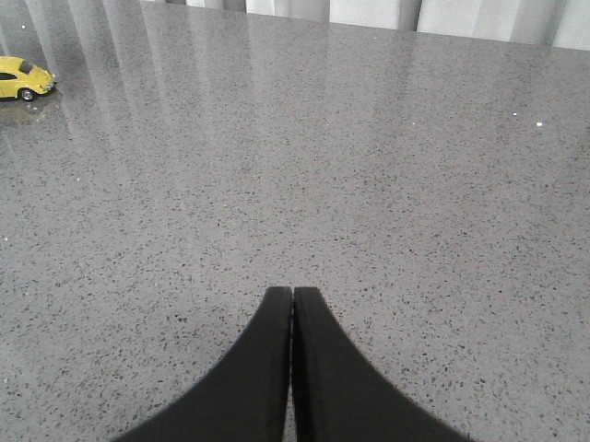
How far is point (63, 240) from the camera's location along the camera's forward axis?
0.371 m

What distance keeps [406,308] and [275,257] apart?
0.347ft

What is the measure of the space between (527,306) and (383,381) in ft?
0.972

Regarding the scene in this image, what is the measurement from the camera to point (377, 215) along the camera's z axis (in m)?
0.392

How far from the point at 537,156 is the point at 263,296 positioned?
0.315 m

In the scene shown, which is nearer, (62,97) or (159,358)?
(159,358)

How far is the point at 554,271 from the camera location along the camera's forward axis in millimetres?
348

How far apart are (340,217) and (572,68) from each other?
0.420 metres

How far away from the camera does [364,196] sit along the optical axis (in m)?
0.411

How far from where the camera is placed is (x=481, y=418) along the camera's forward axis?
0.877 ft

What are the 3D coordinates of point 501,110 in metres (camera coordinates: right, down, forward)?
(0.237, -0.113, 0.517)

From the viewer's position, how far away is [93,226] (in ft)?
1.255

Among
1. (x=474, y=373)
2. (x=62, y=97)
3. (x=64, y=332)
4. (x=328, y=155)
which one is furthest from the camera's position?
(x=62, y=97)

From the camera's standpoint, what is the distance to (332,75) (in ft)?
1.907

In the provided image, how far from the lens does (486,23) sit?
2.108ft

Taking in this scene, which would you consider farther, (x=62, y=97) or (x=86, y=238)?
(x=62, y=97)

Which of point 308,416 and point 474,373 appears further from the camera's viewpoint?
point 474,373

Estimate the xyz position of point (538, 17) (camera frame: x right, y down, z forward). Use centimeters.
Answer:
(33.8, -26.4, 62.7)

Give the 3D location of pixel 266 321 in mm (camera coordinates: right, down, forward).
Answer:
(-5, 23, 93)

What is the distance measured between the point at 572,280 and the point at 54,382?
36.5cm

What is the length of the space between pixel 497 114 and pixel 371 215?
0.227 meters

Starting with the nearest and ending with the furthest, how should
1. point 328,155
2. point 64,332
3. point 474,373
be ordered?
point 474,373 → point 64,332 → point 328,155

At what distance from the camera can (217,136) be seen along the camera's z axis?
18.89 inches
